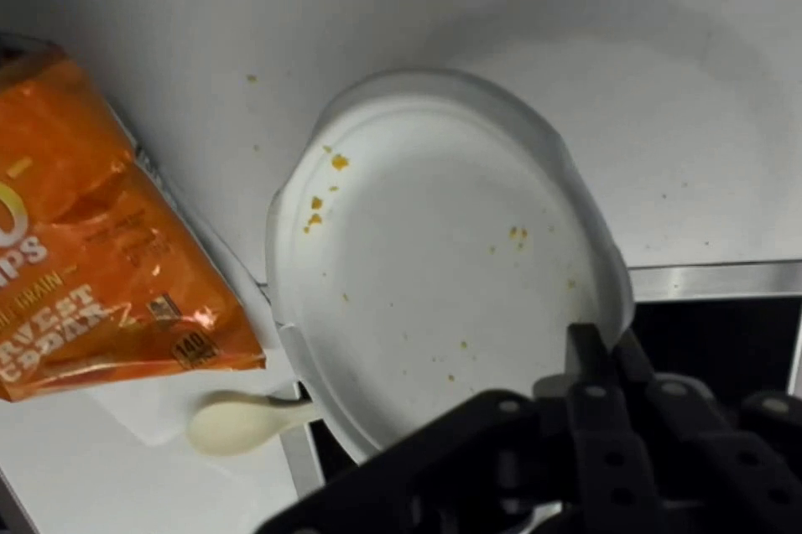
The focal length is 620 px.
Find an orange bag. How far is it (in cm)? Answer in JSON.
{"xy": [90, 300], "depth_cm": 25.2}
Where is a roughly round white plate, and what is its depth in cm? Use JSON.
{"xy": [444, 256], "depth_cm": 19.7}
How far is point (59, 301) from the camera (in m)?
0.24
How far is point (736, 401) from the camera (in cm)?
31.9
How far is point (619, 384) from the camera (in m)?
0.14
